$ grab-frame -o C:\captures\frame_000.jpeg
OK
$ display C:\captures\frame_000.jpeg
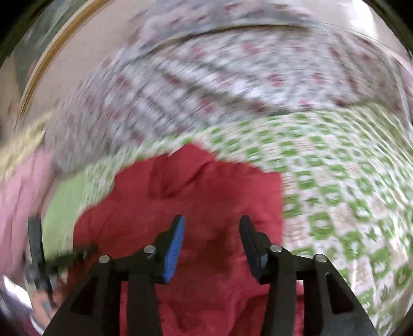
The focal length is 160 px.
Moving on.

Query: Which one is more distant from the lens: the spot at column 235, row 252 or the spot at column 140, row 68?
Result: spot at column 140, row 68
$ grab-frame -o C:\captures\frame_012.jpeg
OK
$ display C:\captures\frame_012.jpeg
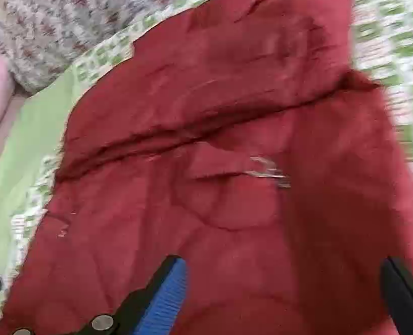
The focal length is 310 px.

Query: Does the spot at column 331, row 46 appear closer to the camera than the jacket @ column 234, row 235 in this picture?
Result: No
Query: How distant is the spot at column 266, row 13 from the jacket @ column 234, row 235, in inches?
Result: 11.1
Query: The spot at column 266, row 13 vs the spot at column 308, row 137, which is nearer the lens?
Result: spot at column 308, row 137
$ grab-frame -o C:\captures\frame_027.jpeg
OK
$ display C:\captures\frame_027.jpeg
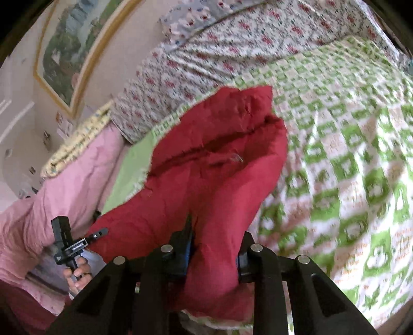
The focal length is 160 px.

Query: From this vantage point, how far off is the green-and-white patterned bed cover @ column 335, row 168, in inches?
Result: 6.6
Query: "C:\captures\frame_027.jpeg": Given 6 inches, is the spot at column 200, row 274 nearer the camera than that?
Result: Yes
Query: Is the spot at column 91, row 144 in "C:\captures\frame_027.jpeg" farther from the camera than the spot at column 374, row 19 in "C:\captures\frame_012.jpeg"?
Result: Yes
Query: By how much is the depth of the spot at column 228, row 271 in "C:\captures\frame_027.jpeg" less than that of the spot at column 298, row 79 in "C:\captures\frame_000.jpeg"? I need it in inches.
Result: 10.6
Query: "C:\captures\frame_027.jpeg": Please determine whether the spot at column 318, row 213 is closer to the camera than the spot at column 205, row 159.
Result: Yes
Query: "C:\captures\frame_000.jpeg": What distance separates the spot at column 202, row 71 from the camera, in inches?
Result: 13.7
